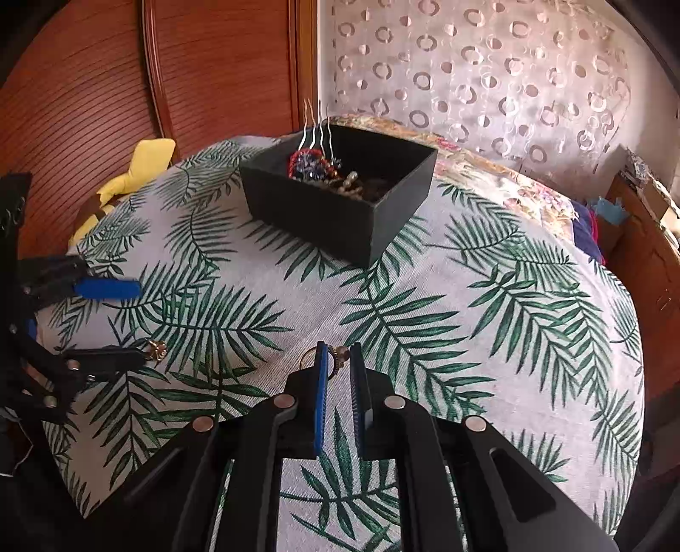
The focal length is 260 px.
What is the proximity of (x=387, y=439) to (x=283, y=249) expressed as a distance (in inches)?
6.31

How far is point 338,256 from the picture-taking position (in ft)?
0.628

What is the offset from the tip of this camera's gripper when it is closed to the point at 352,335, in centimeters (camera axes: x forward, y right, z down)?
(2.2, 0.7, -0.8)

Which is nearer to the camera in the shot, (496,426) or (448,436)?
(448,436)

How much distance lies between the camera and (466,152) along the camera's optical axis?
1059mm

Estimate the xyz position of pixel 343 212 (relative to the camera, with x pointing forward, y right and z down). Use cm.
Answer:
(15.8, 0.3, -4.6)

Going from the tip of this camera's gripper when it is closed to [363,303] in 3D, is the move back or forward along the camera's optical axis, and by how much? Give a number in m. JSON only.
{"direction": "forward", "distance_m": 0.037}

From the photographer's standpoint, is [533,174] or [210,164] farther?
[533,174]

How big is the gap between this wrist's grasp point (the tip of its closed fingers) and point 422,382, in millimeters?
48

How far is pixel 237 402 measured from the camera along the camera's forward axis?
0.412 feet

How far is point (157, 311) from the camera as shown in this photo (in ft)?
0.531

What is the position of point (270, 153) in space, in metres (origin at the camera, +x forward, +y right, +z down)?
(0.206, -0.061, -0.119)

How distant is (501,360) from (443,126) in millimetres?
2023

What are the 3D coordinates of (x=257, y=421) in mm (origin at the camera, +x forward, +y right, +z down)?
(67, -24, 39)

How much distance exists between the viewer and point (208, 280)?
0.588 feet

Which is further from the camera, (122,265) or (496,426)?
(122,265)

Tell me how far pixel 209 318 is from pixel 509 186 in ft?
3.876

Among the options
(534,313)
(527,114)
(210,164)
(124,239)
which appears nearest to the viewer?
(534,313)

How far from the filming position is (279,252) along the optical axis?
0.643ft

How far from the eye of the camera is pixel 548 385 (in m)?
0.121

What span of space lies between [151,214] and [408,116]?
2.028 metres

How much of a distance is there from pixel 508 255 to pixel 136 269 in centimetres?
33.7

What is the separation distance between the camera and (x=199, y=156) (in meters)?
0.344

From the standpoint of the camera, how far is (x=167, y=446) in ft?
0.168

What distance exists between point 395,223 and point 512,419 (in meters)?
0.158

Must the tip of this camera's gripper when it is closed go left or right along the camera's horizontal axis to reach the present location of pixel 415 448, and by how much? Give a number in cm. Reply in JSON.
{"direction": "right", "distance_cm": 1.9}

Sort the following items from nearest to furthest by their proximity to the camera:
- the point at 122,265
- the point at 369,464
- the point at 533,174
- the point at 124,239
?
the point at 369,464, the point at 122,265, the point at 124,239, the point at 533,174
